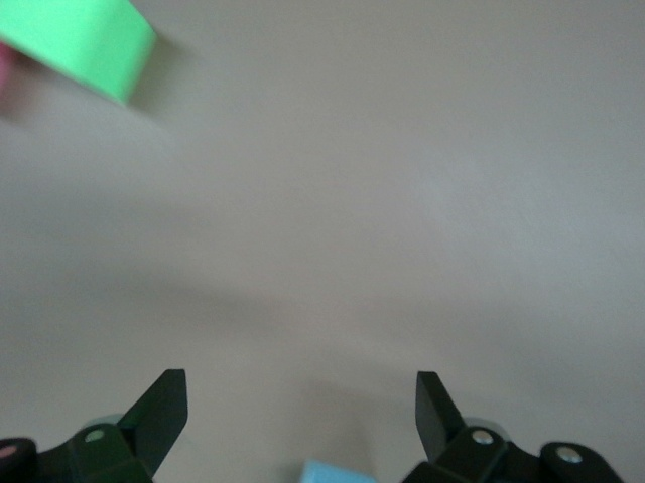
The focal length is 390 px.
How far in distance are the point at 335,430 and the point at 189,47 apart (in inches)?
12.85

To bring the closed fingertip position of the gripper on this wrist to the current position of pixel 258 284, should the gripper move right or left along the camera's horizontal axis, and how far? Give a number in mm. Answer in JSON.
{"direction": "left", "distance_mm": 43}

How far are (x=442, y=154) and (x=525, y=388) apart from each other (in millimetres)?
211

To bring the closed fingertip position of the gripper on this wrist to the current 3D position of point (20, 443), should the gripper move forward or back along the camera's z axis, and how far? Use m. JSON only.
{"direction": "back", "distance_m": 0.064}

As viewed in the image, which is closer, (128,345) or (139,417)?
(139,417)

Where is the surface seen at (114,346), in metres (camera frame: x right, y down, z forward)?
(-0.171, 0.082, 0.314)

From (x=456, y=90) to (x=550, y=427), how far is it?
296 millimetres

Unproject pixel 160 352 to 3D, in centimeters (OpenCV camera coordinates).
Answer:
(-13.4, 8.7, 31.6)

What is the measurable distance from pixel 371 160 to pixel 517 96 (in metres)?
0.126

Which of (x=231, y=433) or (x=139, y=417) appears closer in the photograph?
(x=139, y=417)

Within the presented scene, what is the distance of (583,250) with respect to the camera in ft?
1.049

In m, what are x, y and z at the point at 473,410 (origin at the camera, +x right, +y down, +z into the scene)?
(0.126, 0.140, 0.331)

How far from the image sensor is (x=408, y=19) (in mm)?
296

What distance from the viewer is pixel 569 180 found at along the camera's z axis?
313 mm

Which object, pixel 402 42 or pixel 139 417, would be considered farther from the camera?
pixel 402 42

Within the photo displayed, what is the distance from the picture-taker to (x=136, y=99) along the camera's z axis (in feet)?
0.967

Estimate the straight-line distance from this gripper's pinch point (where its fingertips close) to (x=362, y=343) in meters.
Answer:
0.163

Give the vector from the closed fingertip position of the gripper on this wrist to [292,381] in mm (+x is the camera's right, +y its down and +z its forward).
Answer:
(-17, 50, 158)

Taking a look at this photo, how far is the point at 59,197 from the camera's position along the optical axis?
30.0 cm

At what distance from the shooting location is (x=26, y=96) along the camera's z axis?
29.2 cm

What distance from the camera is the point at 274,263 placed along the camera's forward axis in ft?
1.022

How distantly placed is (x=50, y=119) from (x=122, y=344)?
183 mm

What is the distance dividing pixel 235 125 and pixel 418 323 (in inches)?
8.47

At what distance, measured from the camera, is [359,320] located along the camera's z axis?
0.319 metres

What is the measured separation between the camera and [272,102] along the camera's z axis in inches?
11.75
